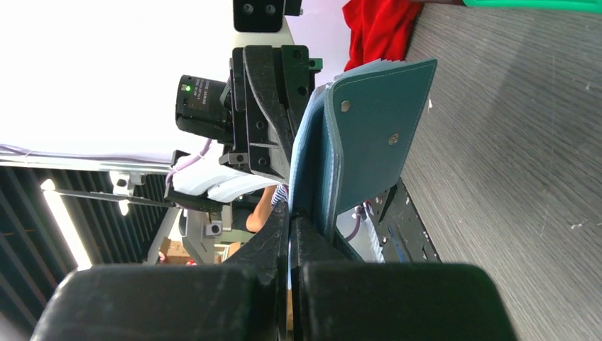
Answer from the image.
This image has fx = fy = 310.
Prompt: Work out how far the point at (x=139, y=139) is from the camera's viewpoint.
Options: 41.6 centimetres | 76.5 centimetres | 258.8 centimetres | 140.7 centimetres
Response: 76.5 centimetres

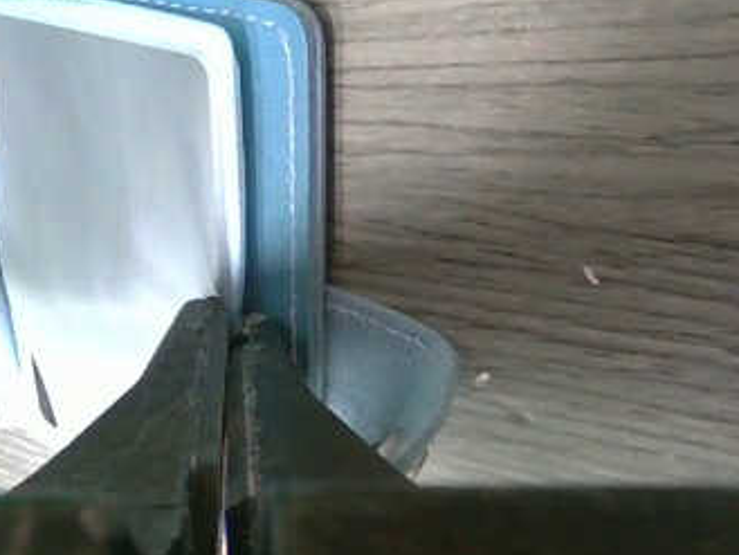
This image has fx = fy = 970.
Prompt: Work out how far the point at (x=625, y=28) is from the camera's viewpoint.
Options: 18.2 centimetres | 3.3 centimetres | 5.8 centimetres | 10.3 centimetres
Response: 10.3 centimetres

